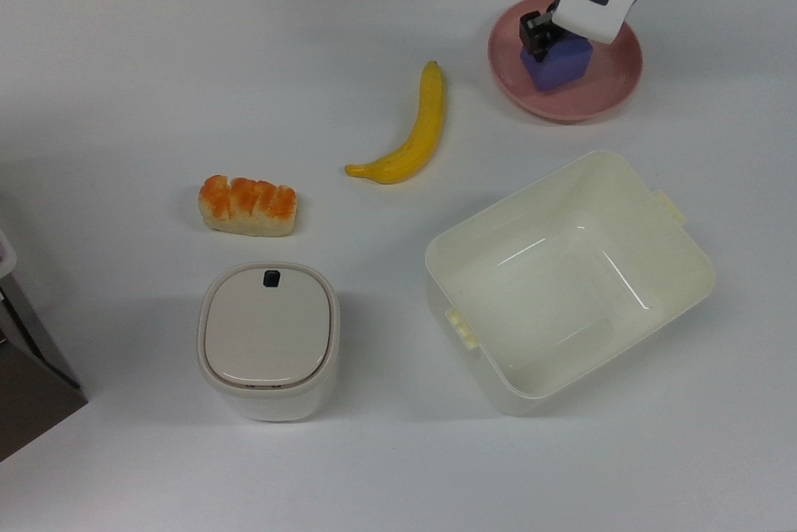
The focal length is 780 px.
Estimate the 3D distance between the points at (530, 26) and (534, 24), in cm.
0.5
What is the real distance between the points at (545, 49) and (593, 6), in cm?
16.9
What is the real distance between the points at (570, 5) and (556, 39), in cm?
14.4
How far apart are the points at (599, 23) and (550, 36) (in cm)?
15.2
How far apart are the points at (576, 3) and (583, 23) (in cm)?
2.0
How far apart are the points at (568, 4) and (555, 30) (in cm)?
15.1
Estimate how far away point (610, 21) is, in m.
0.74
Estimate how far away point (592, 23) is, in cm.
74.0
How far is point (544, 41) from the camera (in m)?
0.90
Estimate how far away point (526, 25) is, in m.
0.85
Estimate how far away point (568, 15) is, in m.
0.74
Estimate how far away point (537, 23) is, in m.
0.85
